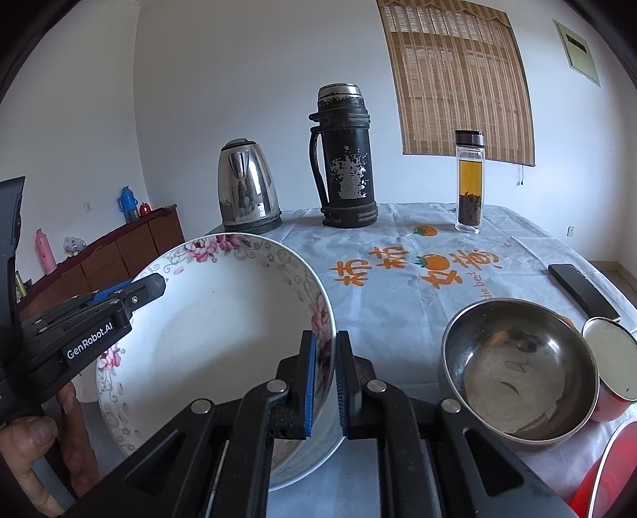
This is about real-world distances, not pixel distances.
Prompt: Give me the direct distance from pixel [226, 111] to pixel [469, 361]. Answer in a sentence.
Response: A string stretched from pixel [226, 111] to pixel [469, 361] would measure 217.8 cm.

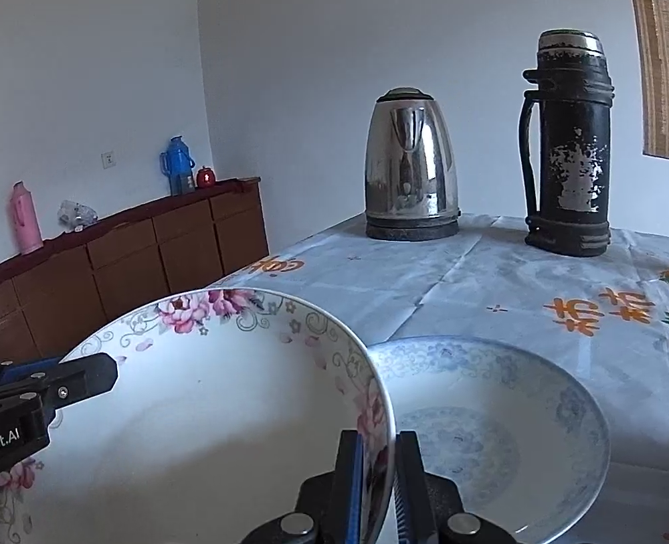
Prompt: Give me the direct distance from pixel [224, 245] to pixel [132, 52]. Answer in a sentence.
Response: A string stretched from pixel [224, 245] to pixel [132, 52] would measure 144.0 cm.

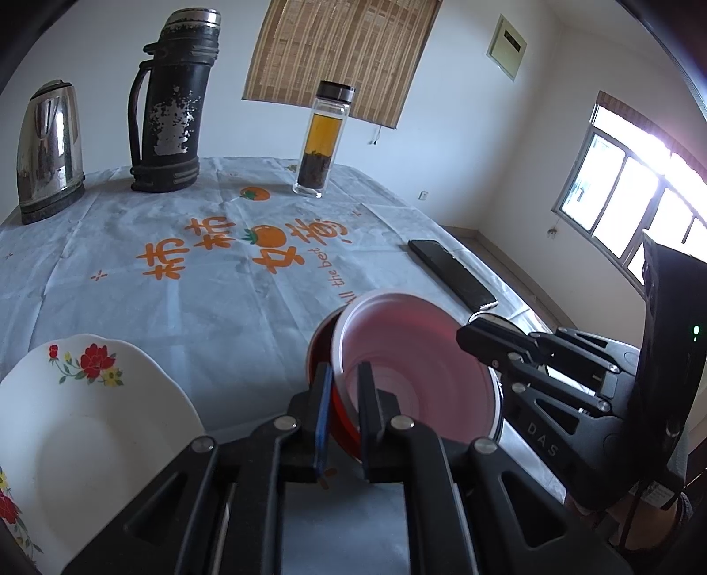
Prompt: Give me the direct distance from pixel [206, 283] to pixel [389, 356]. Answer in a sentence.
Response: A string stretched from pixel [206, 283] to pixel [389, 356] would measure 17.9 cm.

